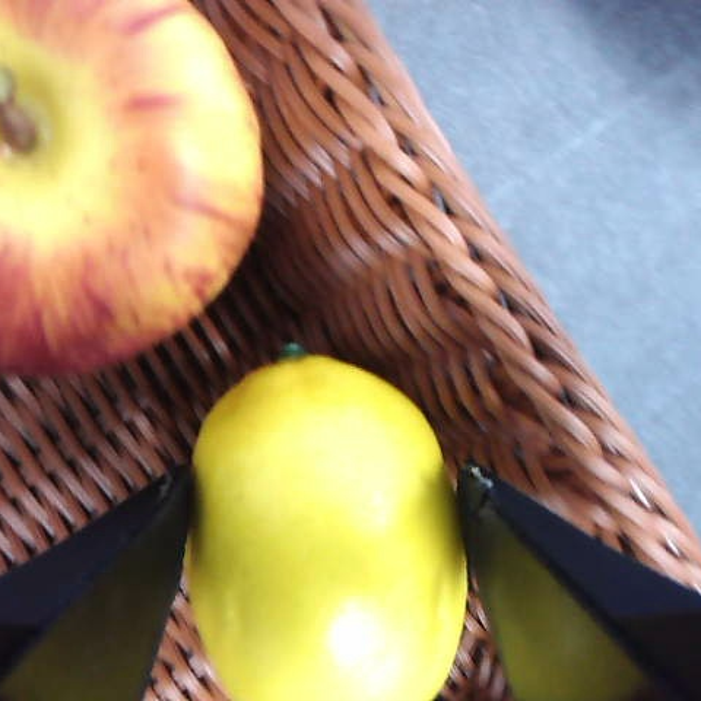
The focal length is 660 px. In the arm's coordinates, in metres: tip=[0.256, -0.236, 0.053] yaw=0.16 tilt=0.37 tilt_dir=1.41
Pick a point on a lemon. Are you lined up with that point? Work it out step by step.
Lemon: pixel (323, 532)
Spot straight below the gripper: (326, 485)
Offset right in the image ≈ -0.003 m
Offset up in the image ≈ -0.002 m
Image right, in the arm's axes = (cos(yaw), sin(yaw)) = (cos(0.16), sin(0.16)) = (0.987, 0.159)
Image up, in the arm's axes = (-sin(yaw), cos(yaw)) = (-0.159, 0.987)
Move = offset right · image right + offset up · image up = -0.003 · (0.987, 0.159) + (-0.002) · (-0.159, 0.987) = (-0.003, -0.002) m
Target = tip + move = (0.256, -0.236) + (-0.003, -0.002) = (0.253, -0.238) m
Distance to move = √((-0.003)² + (-0.002)²) = 0.004 m
Lined up (within 0.02 m)? 0.004 < 0.02, so yes
